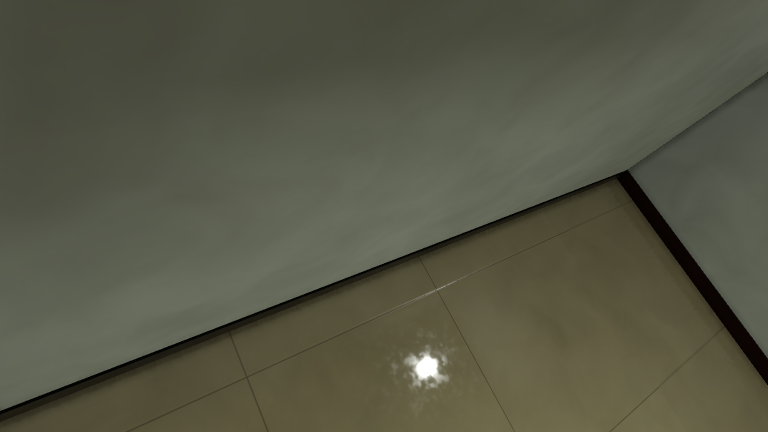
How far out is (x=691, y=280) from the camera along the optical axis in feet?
10.109

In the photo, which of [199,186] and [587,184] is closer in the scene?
[199,186]

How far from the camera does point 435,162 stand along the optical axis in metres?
1.278

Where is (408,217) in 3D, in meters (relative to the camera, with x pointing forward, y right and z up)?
(1.644, 0.088, -0.005)

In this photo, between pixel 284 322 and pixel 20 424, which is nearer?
pixel 20 424

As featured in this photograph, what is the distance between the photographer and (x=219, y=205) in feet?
2.991

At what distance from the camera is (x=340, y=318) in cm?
203.2

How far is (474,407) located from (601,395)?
77.0cm

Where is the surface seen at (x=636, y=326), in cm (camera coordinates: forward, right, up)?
(268.9, 147.7, -64.7)

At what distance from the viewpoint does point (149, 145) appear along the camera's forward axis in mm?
659

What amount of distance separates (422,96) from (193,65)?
46.7 cm

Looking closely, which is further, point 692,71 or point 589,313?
point 589,313

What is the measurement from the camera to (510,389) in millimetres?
2181

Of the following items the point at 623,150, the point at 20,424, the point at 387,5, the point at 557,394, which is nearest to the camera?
the point at 387,5

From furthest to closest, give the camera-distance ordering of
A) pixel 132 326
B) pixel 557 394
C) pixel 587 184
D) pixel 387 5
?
1. pixel 587 184
2. pixel 557 394
3. pixel 132 326
4. pixel 387 5

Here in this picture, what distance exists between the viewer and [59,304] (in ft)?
3.150

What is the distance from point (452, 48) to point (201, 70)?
0.435 m

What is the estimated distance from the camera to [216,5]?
509 mm

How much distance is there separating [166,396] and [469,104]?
1456 millimetres

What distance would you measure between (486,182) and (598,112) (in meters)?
0.452

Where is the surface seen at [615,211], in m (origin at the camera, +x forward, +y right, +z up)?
(3.134, 1.579, 0.031)

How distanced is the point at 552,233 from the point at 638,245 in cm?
71.7

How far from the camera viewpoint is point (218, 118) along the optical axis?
2.227 ft
